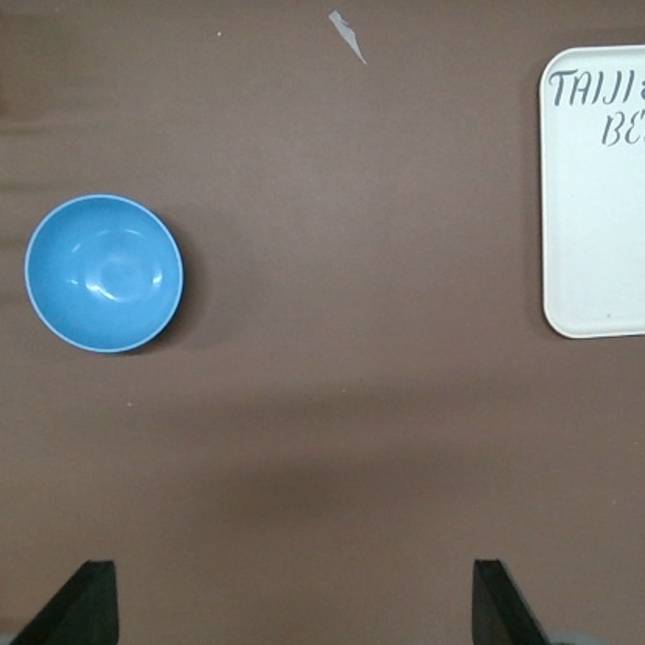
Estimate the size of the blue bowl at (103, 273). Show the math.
True span ≈ 13.3 cm
Opposite edges: (24, 274), (183, 274)
Span in the image = 183 − 24 = 159 px
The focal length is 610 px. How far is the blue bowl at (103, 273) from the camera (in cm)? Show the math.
Distance = focal length × true span ÷ span in the image = 610 × 13.3 ÷ 159 = 51.0 cm
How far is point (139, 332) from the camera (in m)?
0.545
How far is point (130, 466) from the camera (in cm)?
58.5
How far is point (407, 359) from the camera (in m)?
0.578
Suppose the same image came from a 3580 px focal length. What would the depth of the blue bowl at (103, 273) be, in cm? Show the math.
Distance = focal length × true span ÷ span in the image = 3580 × 13.3 ÷ 159 = 299.5 cm
